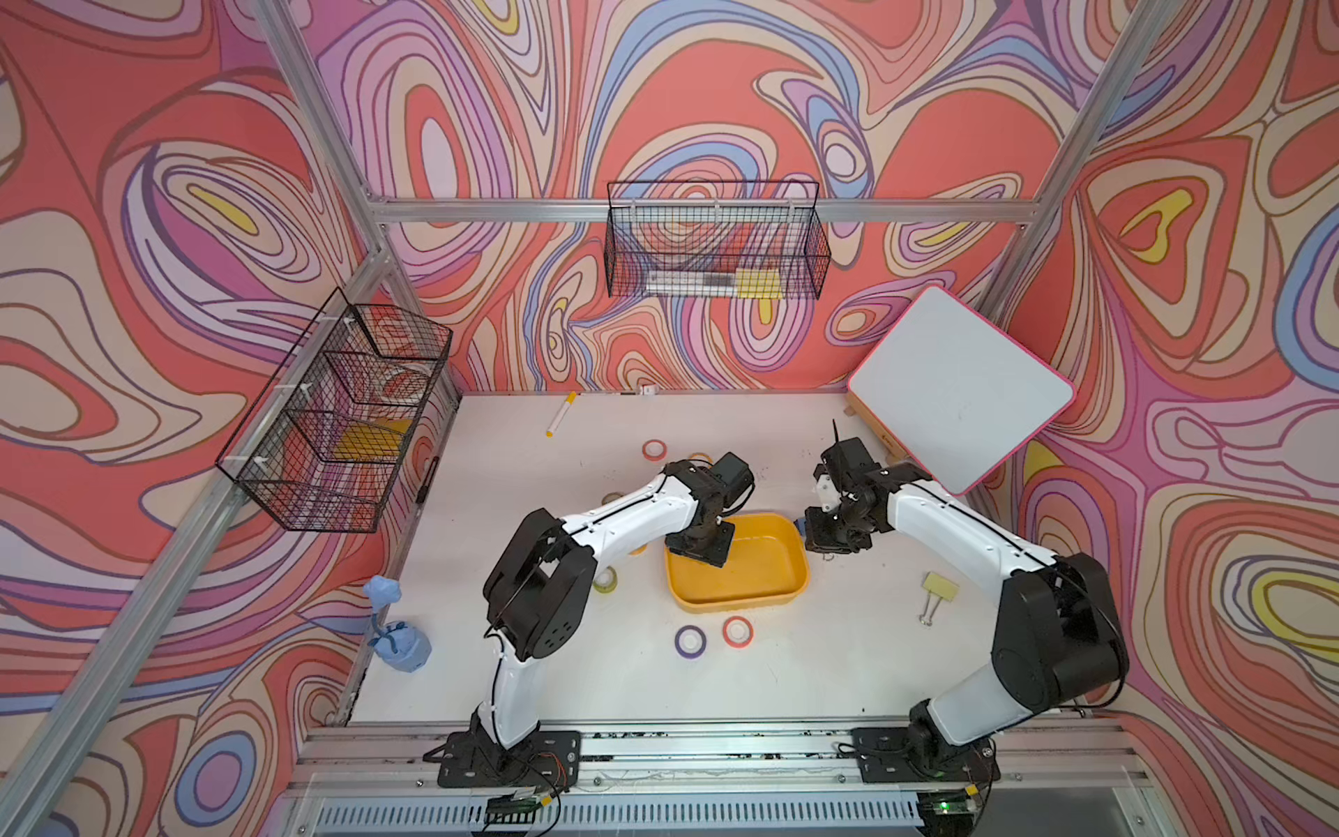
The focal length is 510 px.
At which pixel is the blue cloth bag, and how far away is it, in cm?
(406, 647), 78.5 cm
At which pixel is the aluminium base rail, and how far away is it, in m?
(796, 776), 0.741 m
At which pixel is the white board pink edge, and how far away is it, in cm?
(964, 403), 97.8 cm
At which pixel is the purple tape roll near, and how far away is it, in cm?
(690, 642), 85.7 cm
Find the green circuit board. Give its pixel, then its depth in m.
(513, 807), 0.719 m
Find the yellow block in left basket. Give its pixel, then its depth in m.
(367, 438), 0.724 m
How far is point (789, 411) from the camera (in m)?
1.191
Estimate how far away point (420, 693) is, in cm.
83.0
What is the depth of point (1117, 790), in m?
0.726
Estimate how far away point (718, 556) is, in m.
0.797
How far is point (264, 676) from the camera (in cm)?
69.7
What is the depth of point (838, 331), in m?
1.148
